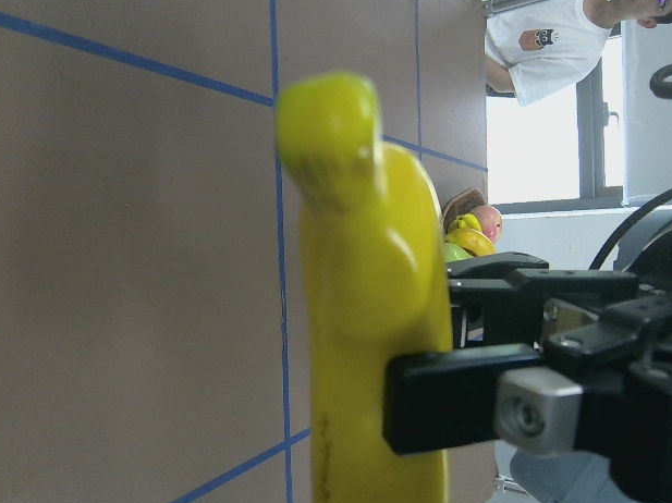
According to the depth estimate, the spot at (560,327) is 7 inches from the camera.
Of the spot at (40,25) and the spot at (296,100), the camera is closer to the spot at (296,100).
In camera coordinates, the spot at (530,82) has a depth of 74 inches.
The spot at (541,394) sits 4 inches from the camera.
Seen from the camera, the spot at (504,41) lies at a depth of 73 inches.
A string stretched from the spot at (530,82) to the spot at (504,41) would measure 7 inches.
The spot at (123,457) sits 16 inches from the camera.
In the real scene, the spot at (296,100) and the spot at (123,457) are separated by 16 inches, point to point.
